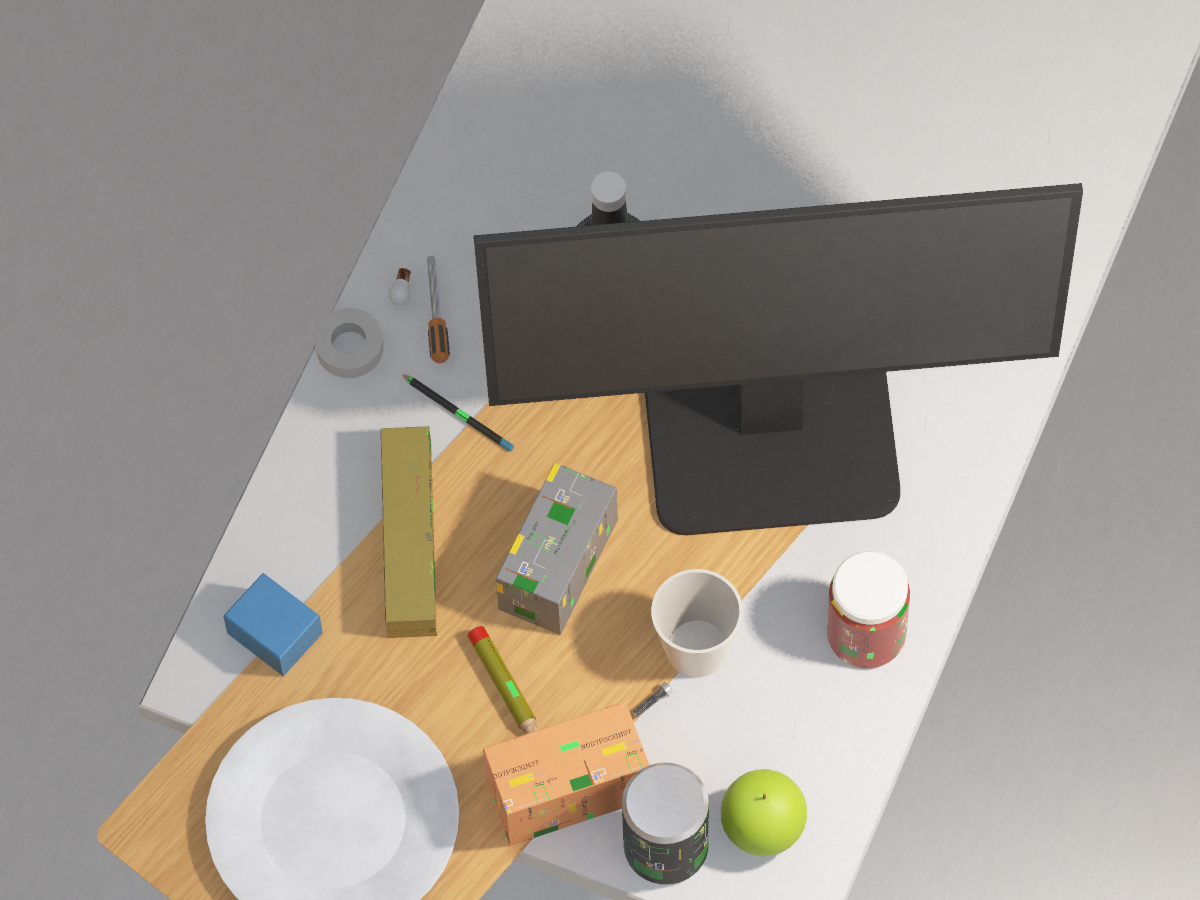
**What's the depth to the block at pixel <273, 624> in cm?**
436 centimeters

**Distance of the pen at pixel <458, 412> from the lens in cm?**
448 centimeters

**Kindly provide the distance between the block at pixel <273, 624> and the marker at pixel <502, 679>. [cm]**
21 centimeters

